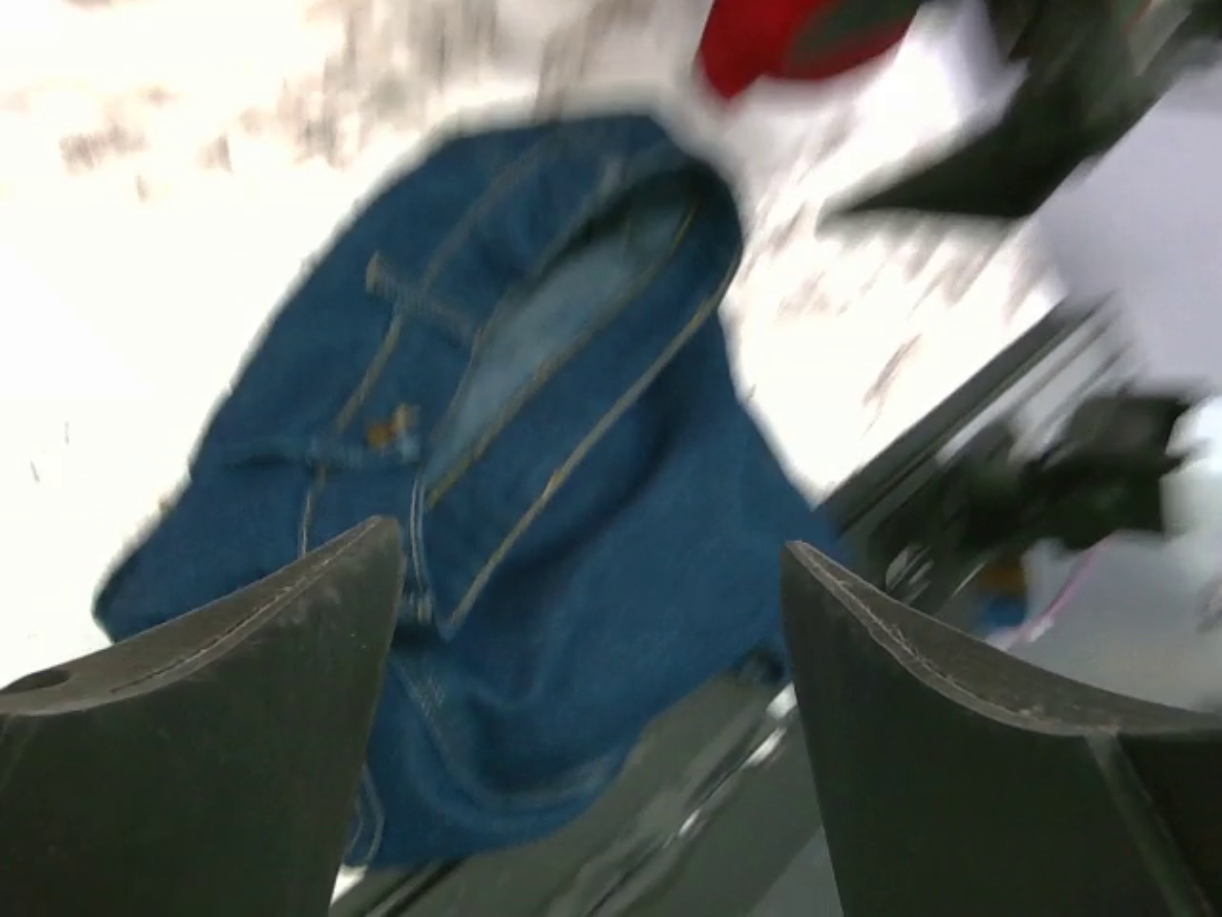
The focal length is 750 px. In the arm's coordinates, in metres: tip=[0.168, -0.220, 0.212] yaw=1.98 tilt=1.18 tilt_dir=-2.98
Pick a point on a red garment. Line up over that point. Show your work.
Red garment: at (749, 37)
Spot straight below the gripper: (418, 596)
Gap right in the image ~ 0.148 m
Gap up in the image ~ 0.283 m
Image right, in the arm's axes = (cos(yaw), sin(yaw)) = (cos(1.98), sin(1.98)) = (-0.398, 0.917)
Image up, in the arm's axes = (-sin(yaw), cos(yaw)) = (-0.917, -0.398)
Move = gap right * image right + gap up * image up = 0.148 * (-0.398, 0.917) + 0.283 * (-0.917, -0.398) = (-0.318, 0.023) m
Goal = tip + move = (0.168, -0.220) + (-0.318, 0.023) = (-0.150, -0.197) m
Length of the move = sqrt((-0.318)**2 + 0.023**2) = 0.319 m
Already lined up (within 0.02 m)? 0.319 >= 0.02, so no
